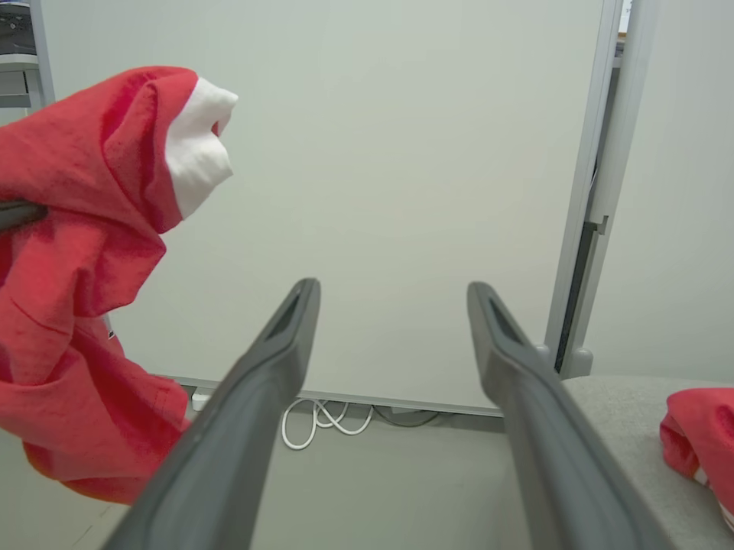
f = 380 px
Input: 100 centimetres — is pixel [158, 284] closer than that to the camera? (Y/N)
Output: Y.
Input: Any idea how far pixel [449, 241] is from pixel [50, 68]? I need it in cm. Use a full sentence.
Output: The distance separating pixel [449, 241] and pixel [50, 68] is roughly 79.8 centimetres.
Input: Report the point-to-point distance between pixel [158, 284] and pixel [241, 205]. I need it in cm. Use a full sentence.
Output: A straight line from pixel [158, 284] to pixel [241, 205] would be 26.6 centimetres long.
Input: Please give distance of pixel [641, 335] from pixel [614, 309]. I need it in cm. Use a full sentence.
Output: The distance of pixel [641, 335] from pixel [614, 309] is about 7.9 centimetres.
